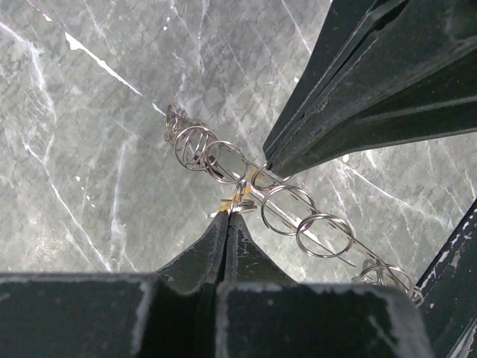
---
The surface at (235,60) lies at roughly 33.0 cm from the camera.
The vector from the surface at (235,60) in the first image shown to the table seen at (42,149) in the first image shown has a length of 20.8 cm.
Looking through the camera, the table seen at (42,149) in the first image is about 31.0 cm away.
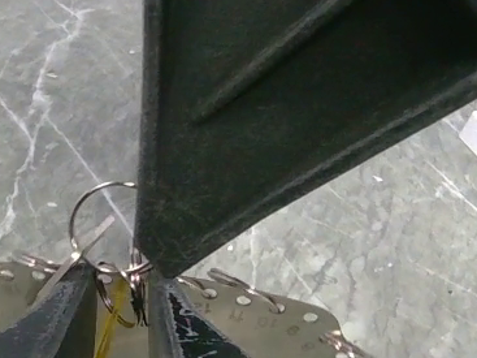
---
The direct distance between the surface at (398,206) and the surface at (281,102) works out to 30.4 cm.
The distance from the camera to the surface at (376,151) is 10.0 cm.
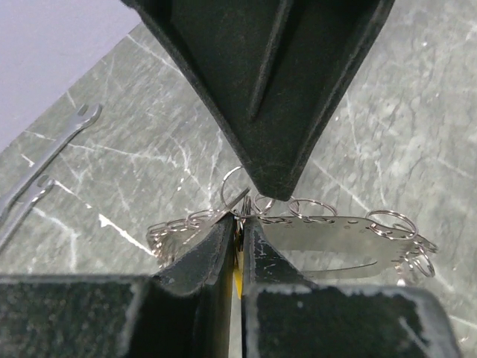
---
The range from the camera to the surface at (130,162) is 39.7 cm.
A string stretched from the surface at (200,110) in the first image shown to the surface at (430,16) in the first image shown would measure 27.4 cm.
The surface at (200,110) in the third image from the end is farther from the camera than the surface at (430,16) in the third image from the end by 26.1 cm.
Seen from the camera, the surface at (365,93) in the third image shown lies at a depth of 33.0 cm.
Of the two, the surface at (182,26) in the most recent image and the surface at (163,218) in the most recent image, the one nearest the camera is the surface at (182,26) in the most recent image.
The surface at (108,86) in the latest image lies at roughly 51.4 cm from the camera.
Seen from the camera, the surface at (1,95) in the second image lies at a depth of 38.7 cm.
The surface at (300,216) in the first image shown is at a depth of 31.6 cm.
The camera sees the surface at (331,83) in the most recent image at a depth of 9.3 cm.
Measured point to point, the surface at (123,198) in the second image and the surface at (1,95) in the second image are 13.3 cm apart.
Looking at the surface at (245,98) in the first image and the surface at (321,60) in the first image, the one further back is the surface at (245,98) in the first image.
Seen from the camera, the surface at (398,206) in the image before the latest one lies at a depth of 39.1 cm.
